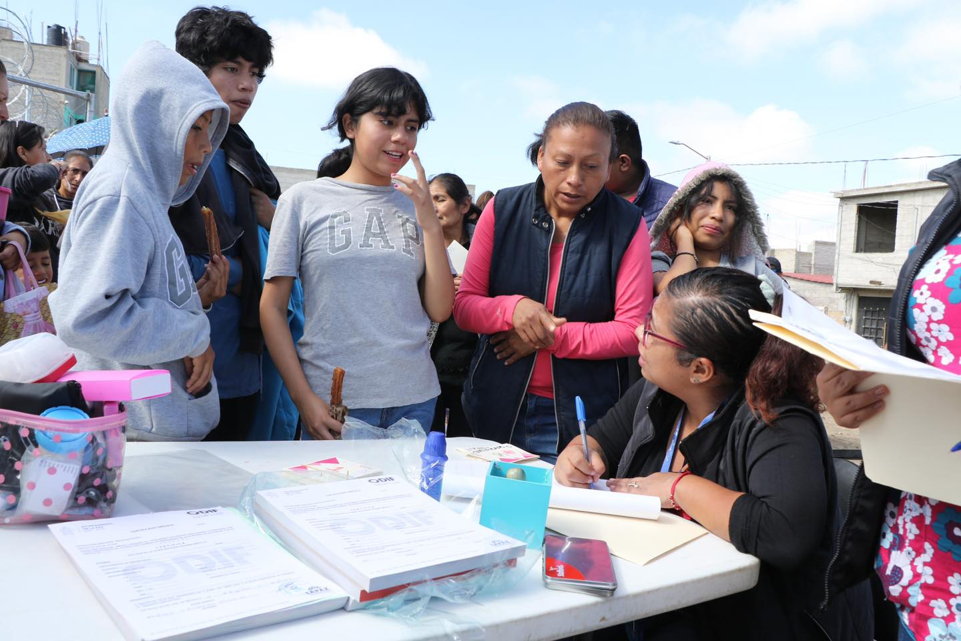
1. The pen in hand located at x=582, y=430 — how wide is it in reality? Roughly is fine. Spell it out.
one centimetre
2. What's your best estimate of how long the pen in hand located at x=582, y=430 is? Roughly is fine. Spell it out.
fourteen centimetres
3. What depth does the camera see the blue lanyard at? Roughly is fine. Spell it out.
one hundred forty-nine centimetres
